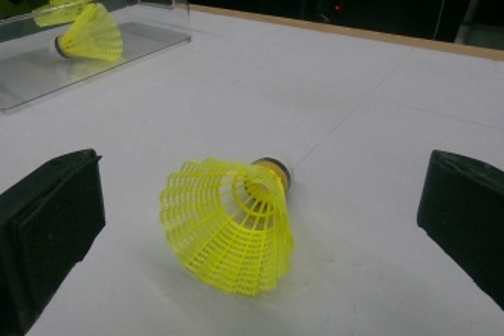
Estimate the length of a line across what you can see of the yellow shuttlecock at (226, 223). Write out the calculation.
Real size: about 5.9 cm
Edge pixels: (226, 161), (226, 290)
Size in the image = 290 - 161 = 129 px
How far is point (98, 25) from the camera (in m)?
0.333
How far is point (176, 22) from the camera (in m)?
0.414
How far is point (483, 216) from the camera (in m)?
0.070
